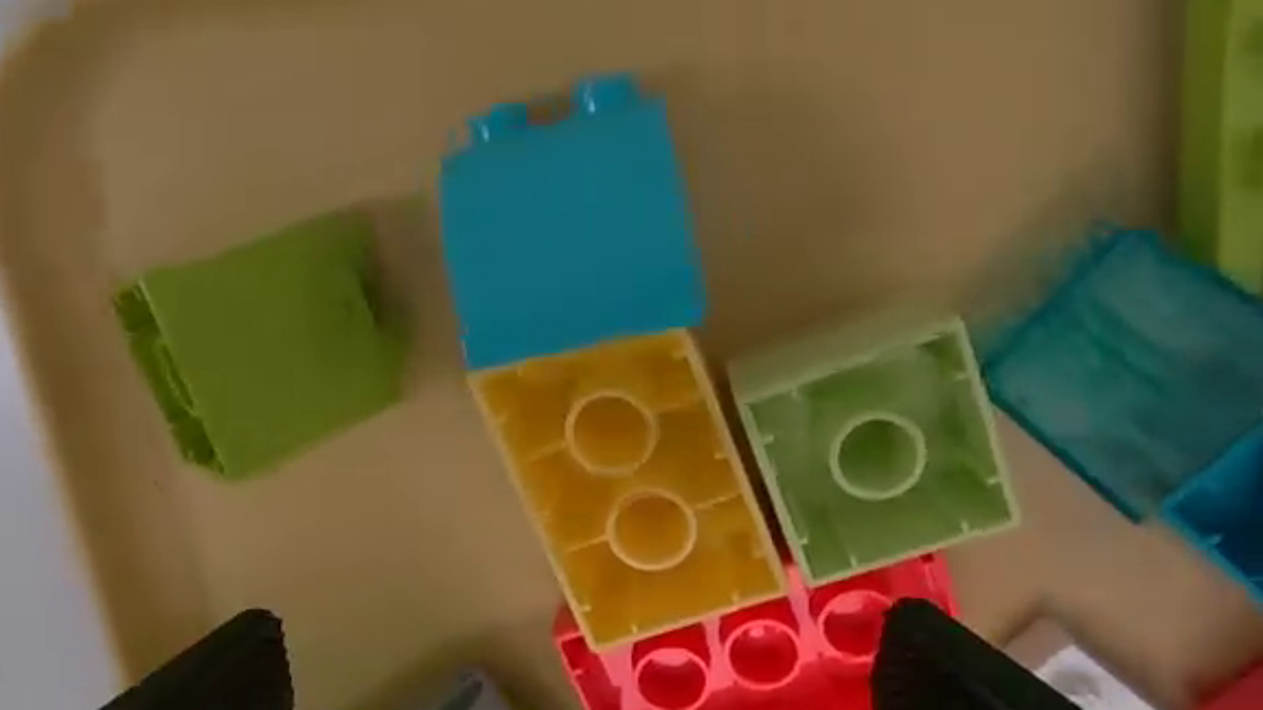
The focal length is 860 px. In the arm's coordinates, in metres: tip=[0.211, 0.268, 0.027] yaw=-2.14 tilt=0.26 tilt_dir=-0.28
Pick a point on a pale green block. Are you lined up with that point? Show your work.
Pale green block: at (818, 417)
Spot straight below the gripper: (602, 511)
Error right in the picture ~ 0.032 m
Error up in the picture ~ 0.016 m
Picture right, in the arm's axes = (cos(yaw), sin(yaw)) = (cos(-2.14), sin(-2.14)) = (-0.539, -0.842)
Picture up, in the arm's axes = (-sin(yaw), cos(yaw)) = (0.842, -0.539)
Move = error right * picture right + error up * picture up = 0.032 * (-0.539, -0.842) + 0.016 * (0.842, -0.539) = (-0.004, -0.036) m
Goal = tip + move = (0.211, 0.268) + (-0.004, -0.036) = (0.207, 0.232) m
Length of the move = sqrt((-0.004)**2 + (-0.036)**2) = 0.036 m
Lined up (within 0.02 m)? 0.036 >= 0.02, so no
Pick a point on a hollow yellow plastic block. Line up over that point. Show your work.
Hollow yellow plastic block: at (604, 430)
Spot straight below the gripper: (602, 511)
Error right in the picture ~ 0.001 m
Error up in the picture ~ 0.014 m
Picture right, in the arm's axes = (cos(yaw), sin(yaw)) = (cos(-2.14), sin(-2.14)) = (-0.539, -0.842)
Picture up, in the arm's axes = (-sin(yaw), cos(yaw)) = (0.842, -0.539)
Move = error right * picture right + error up * picture up = 0.001 * (-0.539, -0.842) + 0.014 * (0.842, -0.539) = (0.011, -0.008) m
Goal = tip + move = (0.211, 0.268) + (0.011, -0.008) = (0.222, 0.260) m
Length of the move = sqrt(0.011**2 + (-0.008)**2) = 0.014 m
Lined up before the move (within 0.02 m)? 0.014 < 0.02, so yes
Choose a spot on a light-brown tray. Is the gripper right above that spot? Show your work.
Light-brown tray: at (301, 5)
Spot straight below the gripper: (602, 511)
Error right in the picture ~ -0.051 m
Error up in the picture ~ 0.079 m
Picture right, in the arm's axes = (cos(yaw), sin(yaw)) = (cos(-2.14), sin(-2.14)) = (-0.539, -0.842)
Picture up, in the arm's axes = (-sin(yaw), cos(yaw)) = (0.842, -0.539)
Move = error right * picture right + error up * picture up = -0.051 * (-0.539, -0.842) + 0.079 * (0.842, -0.539) = (0.094, 0.000) m
Goal = tip + move = (0.211, 0.268) + (0.094, 0.000) = (0.305, 0.268) m
Length of the move = sqrt(0.094**2 + 0.000**2) = 0.094 m
Lined up (within 0.02 m)? 0.094 >= 0.02, so no
